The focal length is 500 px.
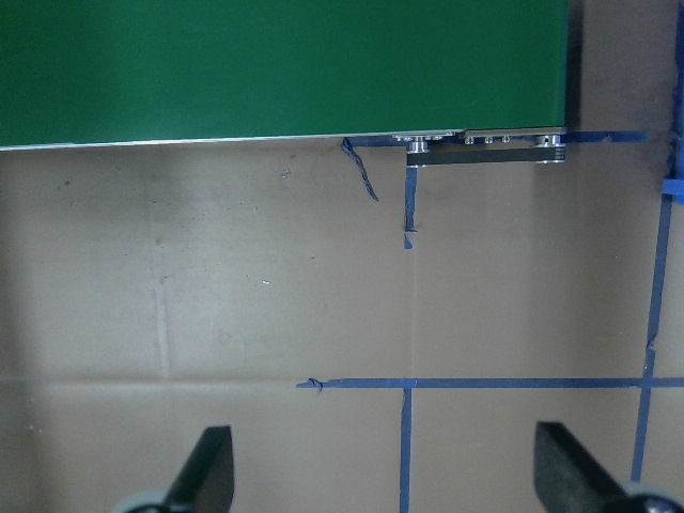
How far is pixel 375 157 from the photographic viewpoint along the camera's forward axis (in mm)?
463

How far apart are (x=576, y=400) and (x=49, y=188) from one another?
559 mm

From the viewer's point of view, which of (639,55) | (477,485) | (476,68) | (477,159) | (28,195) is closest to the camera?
(476,68)

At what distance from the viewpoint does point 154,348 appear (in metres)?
0.51

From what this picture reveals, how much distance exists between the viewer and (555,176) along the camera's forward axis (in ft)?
1.51

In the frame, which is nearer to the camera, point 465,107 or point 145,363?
point 465,107

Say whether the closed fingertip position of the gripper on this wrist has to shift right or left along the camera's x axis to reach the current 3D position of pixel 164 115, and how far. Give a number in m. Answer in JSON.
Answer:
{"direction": "left", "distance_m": 0.155}

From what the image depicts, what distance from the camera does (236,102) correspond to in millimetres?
391

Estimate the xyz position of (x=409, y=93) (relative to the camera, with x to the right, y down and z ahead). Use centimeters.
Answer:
(5.1, -12.6, 38.5)

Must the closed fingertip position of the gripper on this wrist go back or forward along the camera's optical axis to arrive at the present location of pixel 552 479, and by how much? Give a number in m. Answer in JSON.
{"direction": "back", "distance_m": 0.027}

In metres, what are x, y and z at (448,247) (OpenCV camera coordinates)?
(0.100, -0.009, 0.476)

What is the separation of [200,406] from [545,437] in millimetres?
442

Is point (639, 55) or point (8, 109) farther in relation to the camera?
point (639, 55)

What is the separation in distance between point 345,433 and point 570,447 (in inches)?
16.29

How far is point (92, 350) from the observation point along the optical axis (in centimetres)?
50.8

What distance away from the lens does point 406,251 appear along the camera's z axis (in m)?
0.48

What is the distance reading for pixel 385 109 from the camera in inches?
15.24

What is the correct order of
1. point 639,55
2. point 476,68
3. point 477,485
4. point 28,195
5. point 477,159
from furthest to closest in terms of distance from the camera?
point 477,485, point 28,195, point 639,55, point 477,159, point 476,68

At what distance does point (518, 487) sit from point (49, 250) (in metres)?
0.54

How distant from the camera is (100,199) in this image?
0.48m

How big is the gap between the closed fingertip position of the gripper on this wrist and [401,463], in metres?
0.39

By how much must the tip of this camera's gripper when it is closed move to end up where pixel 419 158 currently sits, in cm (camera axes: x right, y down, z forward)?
(5.1, -14.0, 25.6)

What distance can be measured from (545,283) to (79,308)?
0.46m

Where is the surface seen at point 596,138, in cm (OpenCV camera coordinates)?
(23.0, -10.8, 45.2)

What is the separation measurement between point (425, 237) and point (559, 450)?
0.35 meters

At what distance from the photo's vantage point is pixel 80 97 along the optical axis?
395 mm

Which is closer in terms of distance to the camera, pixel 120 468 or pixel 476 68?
pixel 476 68
